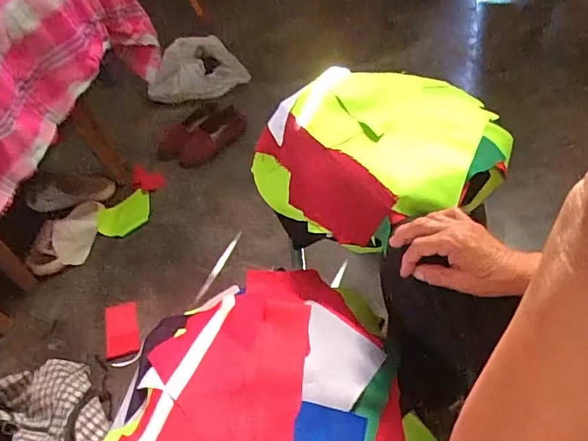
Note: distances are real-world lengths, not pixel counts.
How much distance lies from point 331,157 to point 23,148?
0.637m

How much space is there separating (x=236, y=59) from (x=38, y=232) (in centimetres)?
120.1

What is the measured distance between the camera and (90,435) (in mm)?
888

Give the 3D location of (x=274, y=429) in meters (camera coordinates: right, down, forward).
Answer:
(-0.020, 0.231, 0.542)

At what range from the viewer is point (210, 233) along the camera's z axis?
135.2cm

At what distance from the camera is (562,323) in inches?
5.30

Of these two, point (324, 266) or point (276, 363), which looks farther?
point (324, 266)

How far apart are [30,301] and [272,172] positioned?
0.801 m

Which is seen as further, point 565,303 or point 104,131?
point 104,131

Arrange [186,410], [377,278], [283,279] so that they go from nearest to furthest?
1. [186,410]
2. [283,279]
3. [377,278]

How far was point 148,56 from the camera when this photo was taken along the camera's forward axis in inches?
55.43

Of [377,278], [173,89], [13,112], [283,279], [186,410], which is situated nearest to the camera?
[186,410]

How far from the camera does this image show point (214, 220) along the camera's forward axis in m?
1.349

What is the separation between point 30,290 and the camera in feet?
4.084

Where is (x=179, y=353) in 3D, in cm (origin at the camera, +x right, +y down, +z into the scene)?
(-14.4, 17.0, 64.0)

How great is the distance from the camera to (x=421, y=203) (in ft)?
2.025

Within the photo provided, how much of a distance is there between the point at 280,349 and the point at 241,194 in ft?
2.736

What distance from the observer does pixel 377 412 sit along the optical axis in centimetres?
54.9

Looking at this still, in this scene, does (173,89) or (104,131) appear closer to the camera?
(104,131)

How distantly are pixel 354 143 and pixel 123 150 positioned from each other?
1.044 metres

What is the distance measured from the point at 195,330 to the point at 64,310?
29.12 inches

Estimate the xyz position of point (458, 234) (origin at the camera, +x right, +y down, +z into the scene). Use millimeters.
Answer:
(168, 15, 486)

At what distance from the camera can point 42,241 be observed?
1.294 metres
